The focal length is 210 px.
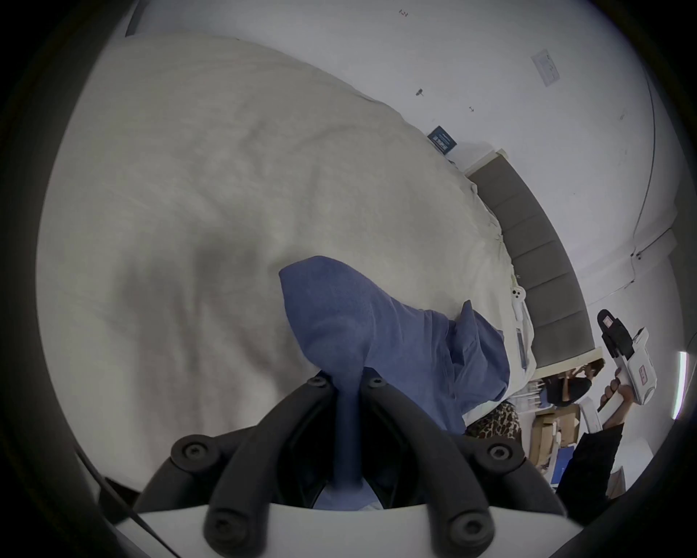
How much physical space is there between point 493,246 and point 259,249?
820 mm

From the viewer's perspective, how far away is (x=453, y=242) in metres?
0.419

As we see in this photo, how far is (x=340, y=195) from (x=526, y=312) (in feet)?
2.740

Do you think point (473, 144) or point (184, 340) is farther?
point (473, 144)

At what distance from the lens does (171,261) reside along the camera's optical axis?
0.362ft

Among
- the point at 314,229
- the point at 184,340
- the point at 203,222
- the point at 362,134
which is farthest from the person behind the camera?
the point at 362,134

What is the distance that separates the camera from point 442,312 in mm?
296

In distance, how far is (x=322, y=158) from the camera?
250 mm

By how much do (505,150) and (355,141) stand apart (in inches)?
50.38

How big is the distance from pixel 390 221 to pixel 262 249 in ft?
0.645

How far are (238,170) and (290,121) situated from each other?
149 millimetres

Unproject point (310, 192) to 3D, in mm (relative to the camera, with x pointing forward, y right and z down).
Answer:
(215, -44, -98)

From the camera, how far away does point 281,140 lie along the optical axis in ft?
0.711

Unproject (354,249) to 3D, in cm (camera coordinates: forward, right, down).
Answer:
(22.7, 0.6, -3.4)

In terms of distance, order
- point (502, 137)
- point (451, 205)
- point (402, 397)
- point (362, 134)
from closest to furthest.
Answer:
point (402, 397) < point (362, 134) < point (451, 205) < point (502, 137)

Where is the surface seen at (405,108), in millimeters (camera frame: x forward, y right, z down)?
(781, 286, -866)

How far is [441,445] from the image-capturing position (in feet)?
0.155

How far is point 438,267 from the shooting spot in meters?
0.333

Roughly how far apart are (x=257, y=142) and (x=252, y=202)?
9.6cm

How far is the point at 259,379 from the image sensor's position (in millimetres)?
128

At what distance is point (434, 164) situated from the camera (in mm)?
631

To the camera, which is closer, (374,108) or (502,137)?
(374,108)

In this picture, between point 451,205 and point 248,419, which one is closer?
point 248,419
